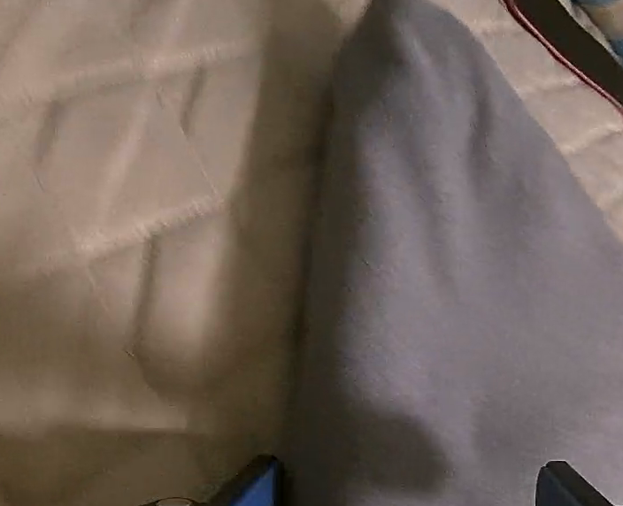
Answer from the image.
distance from camera to point (275, 36) in centimetres? No need to be exact.
21
Any idea how far point (354, 199) is from point (259, 185) in centimetres? No need to be exact.
3
Point (34, 310) is how far from point (275, 36) in centimetres? No need to be exact.
13
which one closer to camera, point (259, 185) or point (34, 310)?
point (34, 310)
Can you tell how much farther the camera is from point (603, 135) than from point (171, 31) in centimetres? No need to be exact.
21
